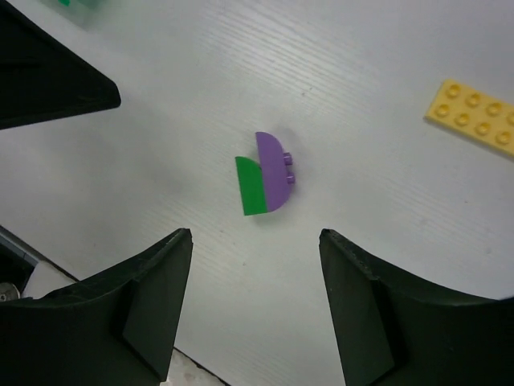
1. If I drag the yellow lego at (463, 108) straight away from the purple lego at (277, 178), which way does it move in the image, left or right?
Right
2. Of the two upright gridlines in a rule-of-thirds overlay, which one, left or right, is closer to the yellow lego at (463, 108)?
Right
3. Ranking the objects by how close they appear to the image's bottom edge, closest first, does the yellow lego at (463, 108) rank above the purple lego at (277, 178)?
No
